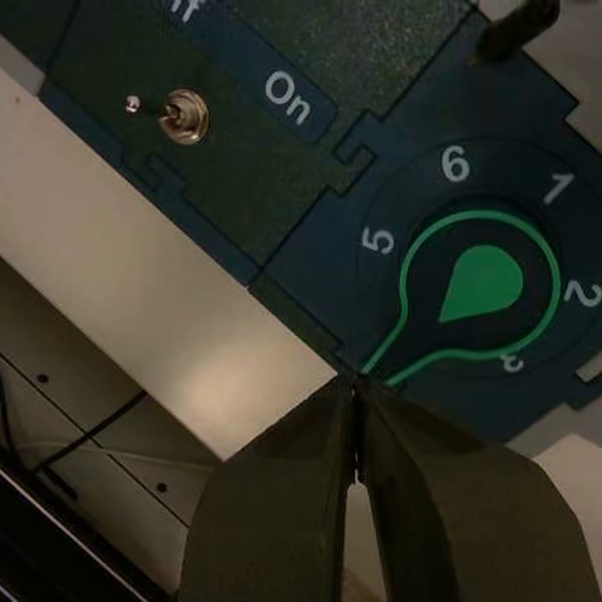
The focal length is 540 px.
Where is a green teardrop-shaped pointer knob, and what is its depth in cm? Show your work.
Position in the image: (474, 292)
Opposite edges: (447, 287), (521, 270)
Size in the image = sqrt((521 - 447)^2 + (287 - 270)^2) = 76 px
Real size: about 1.9 cm
Distance from the camera = focal length * real size / size in the image = 540 * 1.9 / 76 = 13.5 cm
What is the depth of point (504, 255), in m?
0.137
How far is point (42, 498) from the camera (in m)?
0.378
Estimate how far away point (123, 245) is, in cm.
30.0
